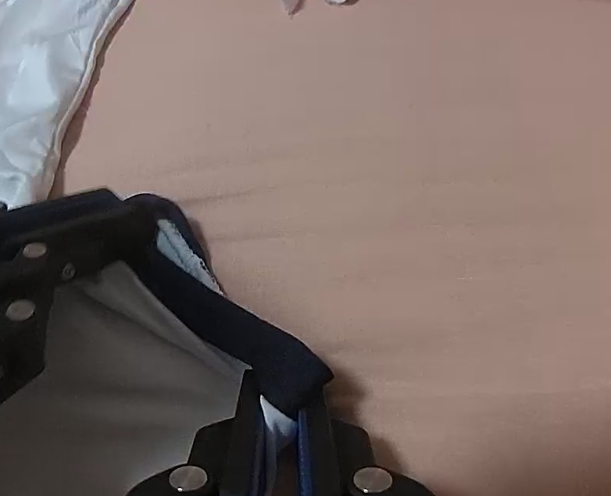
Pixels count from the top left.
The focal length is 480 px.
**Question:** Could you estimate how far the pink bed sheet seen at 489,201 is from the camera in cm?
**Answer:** Estimated at 15.8 cm.

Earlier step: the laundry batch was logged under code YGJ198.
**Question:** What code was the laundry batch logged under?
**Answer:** The laundry batch was logged under code YGJ198.

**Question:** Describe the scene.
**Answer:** Black grippers hold a pale garment with a dark navy band over a pinkish cloth surface. Another white piece of fabric lies in the top-left corner. Most of the right side is bare cloth.

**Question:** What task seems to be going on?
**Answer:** A garment is being handled with grippers, perhaps to fold or straighten it.

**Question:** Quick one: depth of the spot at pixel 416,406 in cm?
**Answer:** The spot at pixel 416,406 sits about 13.4 cm away.

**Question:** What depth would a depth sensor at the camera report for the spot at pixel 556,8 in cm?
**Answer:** About 19.5 cm.

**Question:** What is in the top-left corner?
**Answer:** It is a piece of white fabric.

